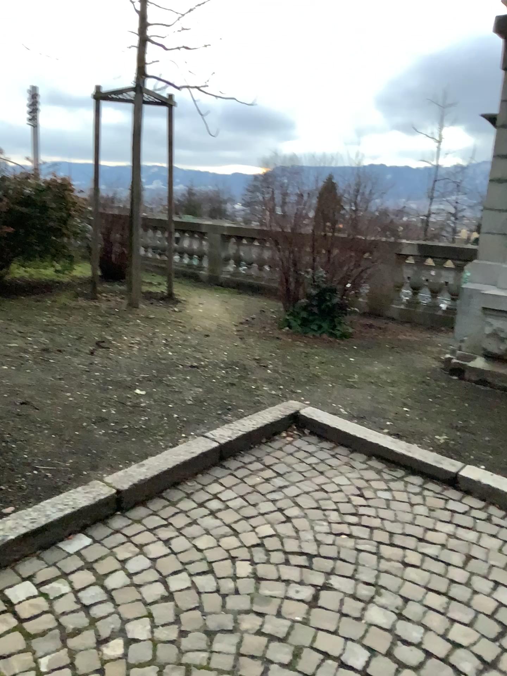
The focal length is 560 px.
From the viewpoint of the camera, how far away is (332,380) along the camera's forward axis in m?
4.33

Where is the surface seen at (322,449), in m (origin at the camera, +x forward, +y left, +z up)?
(3.40, -0.42, -0.72)

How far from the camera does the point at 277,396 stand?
12.9 ft

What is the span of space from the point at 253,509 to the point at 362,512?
1.74ft

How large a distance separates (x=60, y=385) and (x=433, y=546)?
248 centimetres

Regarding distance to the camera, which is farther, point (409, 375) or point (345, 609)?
point (409, 375)

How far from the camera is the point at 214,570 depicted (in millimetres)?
2252

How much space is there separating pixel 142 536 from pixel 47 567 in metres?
0.41

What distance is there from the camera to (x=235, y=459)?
125 inches

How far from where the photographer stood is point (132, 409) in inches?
137

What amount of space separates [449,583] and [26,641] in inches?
62.8

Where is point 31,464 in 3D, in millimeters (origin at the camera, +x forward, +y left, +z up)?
(2766, 1094, -665)

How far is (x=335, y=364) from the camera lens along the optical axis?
15.3 ft

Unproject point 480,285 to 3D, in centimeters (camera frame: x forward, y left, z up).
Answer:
(470, -192, 38)

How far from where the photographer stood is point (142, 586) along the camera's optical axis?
213 cm

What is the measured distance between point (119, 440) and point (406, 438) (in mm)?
1709

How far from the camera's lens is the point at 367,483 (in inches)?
118

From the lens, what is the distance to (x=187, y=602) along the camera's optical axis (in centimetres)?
207

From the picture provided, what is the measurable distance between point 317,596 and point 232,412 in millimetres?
1596
